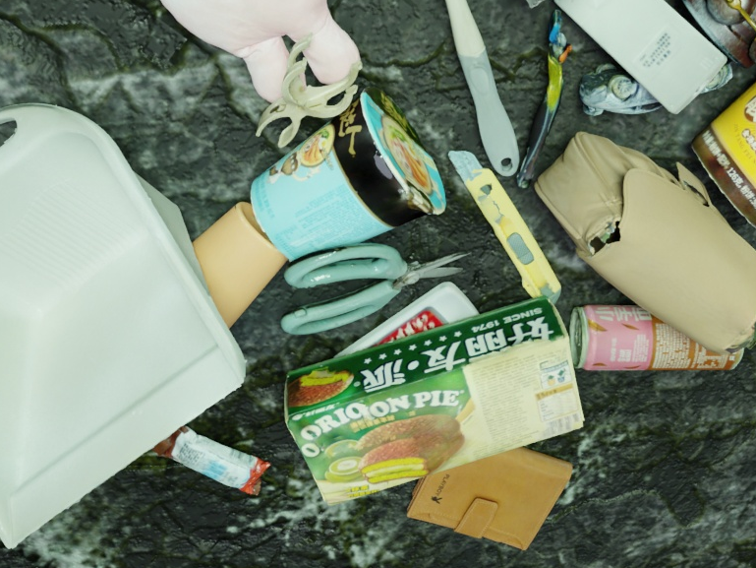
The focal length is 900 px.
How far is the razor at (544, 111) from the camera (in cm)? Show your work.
Opposite edges: (561, 12), (523, 187)
True size across the view: about 14.1 cm
Size in the image = sqrt((561 - 523)^2 + (187 - 12)^2) = 179 px
Depth = focal length * true size / size in the image = 900 * 14.1 / 179 = 70.9 cm
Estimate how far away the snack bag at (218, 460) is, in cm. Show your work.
Opposite edges: (158, 443), (260, 488)
True size across the view: about 10.0 cm
Size in the image = sqrt((260 - 158)^2 + (488 - 443)^2) = 111 px
Depth = focal length * true size / size in the image = 900 * 10.0 / 111 = 81.1 cm
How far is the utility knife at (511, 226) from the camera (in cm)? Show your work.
Opposite edges: (464, 151), (552, 302)
True size across the view: about 14.9 cm
Size in the image = sqrt((552 - 464)^2 + (302 - 151)^2) = 175 px
Depth = focal length * true size / size in the image = 900 * 14.9 / 175 = 76.6 cm
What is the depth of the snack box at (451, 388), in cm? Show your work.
Opposite edges: (295, 443), (572, 360)
True size across the view: about 25.0 cm
Size in the image = sqrt((572 - 295)^2 + (443 - 360)^2) = 289 px
Depth = focal length * true size / size in the image = 900 * 25.0 / 289 = 77.9 cm
